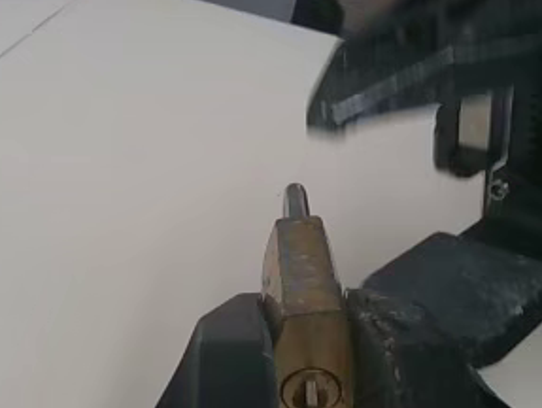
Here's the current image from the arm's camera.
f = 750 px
Q1. How far is the brass padlock near [304, 327] from where the picture was taken in centimeters? Reply in plain English.
A1. The brass padlock near [304, 327] sits 9.2 cm from the camera.

Q2. Estimate depth: the point at [327, 271]. Answer in centimeters. Reply in plain English.
A2. The point at [327, 271] lies at roughly 10.8 cm from the camera.

Q3. camera distance: the point at [346, 386] less than the point at [495, 150]? Yes or no?
A3. yes

Q4. Find the depth of the point at [210, 339]. Answer in centimeters. Reply in plain English.
A4. The distance between the camera and the point at [210, 339] comes out to 8.4 cm.

